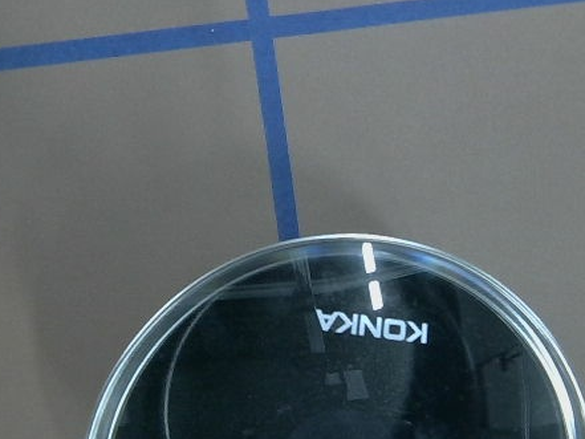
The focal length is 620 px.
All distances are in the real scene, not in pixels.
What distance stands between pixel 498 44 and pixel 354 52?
69 millimetres

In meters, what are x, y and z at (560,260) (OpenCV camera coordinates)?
(0.131, 0.020, 0.296)

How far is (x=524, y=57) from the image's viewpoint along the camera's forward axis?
0.961 feet

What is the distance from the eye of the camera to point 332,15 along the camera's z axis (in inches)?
11.40

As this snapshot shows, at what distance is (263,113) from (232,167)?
29 mm

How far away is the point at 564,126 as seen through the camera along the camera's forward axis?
0.966ft

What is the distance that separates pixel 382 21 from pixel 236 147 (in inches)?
3.57

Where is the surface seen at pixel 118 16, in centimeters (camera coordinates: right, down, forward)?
(-7.9, -9.2, 28.6)

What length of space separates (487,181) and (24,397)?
24.1cm

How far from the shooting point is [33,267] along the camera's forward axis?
0.288 metres

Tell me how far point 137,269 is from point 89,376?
0.055 meters

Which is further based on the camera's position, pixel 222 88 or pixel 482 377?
pixel 222 88

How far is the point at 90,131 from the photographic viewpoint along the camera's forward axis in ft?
0.943

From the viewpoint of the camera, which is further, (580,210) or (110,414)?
(580,210)

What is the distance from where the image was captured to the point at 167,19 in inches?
11.30

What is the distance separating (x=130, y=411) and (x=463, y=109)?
199 mm

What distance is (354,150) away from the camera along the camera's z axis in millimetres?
292

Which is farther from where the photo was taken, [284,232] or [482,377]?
[284,232]

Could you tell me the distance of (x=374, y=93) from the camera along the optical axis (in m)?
0.291

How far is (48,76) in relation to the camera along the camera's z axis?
286 millimetres

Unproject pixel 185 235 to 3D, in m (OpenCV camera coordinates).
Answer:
(-0.050, 0.007, 0.290)
